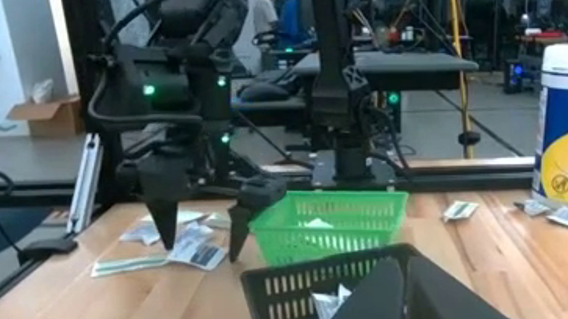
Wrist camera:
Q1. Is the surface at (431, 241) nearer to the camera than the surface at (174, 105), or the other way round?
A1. the surface at (174, 105)

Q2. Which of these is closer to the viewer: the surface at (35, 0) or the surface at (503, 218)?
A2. the surface at (503, 218)

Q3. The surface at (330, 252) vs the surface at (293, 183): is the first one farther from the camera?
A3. no

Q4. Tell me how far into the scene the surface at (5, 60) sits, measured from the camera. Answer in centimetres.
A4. 431.3 cm

